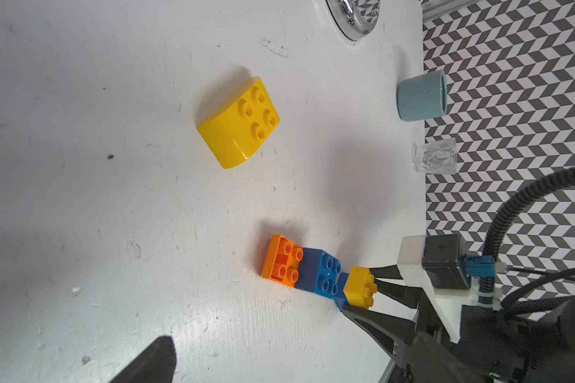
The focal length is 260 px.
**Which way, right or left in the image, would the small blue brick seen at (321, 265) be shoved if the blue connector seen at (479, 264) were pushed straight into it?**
left

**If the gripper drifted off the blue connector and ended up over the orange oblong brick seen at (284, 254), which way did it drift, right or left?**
left

